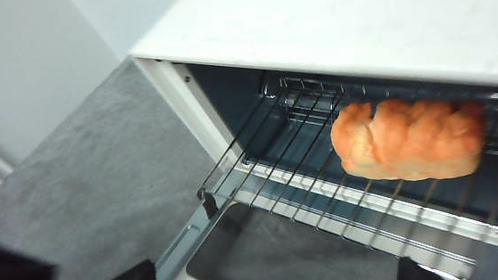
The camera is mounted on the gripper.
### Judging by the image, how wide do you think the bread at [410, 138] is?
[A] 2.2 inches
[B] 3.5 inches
A

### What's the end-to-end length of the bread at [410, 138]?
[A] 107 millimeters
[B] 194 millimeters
A

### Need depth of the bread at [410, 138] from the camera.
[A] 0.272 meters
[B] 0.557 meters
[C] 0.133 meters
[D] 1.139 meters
A

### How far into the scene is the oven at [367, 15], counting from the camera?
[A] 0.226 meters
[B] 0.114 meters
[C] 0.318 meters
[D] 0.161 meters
A

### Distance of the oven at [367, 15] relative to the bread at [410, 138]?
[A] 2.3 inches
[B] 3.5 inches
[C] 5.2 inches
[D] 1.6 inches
B

